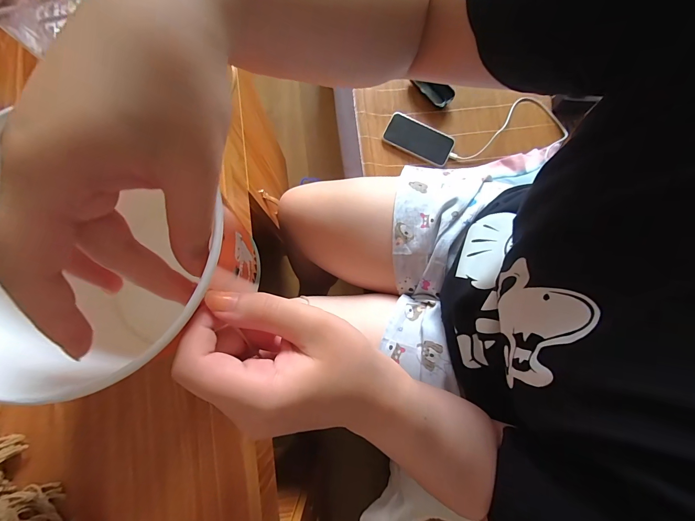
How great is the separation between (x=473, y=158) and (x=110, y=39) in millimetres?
705

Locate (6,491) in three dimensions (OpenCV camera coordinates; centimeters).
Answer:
(-27.4, 18.5, 25.8)

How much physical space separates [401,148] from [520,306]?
484mm

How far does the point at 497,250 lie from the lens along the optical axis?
410 millimetres

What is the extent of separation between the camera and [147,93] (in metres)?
0.114

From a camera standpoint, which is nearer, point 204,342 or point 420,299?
point 204,342

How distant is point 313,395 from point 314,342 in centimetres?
2.7

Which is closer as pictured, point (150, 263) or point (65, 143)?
point (65, 143)

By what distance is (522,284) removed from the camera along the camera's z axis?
0.313 m

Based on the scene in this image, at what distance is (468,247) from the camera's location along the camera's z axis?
0.434 meters

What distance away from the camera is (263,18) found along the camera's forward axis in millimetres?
156

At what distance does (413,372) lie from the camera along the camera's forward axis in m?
0.443

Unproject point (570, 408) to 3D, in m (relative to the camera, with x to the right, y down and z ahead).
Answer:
(0.157, 0.104, 0.226)

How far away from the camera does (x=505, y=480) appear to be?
0.289 m

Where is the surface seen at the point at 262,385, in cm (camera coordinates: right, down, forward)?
(-4.2, 6.1, 15.8)

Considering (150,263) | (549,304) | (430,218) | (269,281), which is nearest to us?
(150,263)

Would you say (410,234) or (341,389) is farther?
(410,234)

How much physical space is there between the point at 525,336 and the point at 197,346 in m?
0.272

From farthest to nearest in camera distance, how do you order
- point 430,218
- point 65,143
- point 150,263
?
1. point 430,218
2. point 150,263
3. point 65,143

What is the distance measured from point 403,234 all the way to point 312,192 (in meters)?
0.177

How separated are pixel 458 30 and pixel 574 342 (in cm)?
27.0

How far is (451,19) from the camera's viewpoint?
26.4cm

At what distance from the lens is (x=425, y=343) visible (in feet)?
1.476
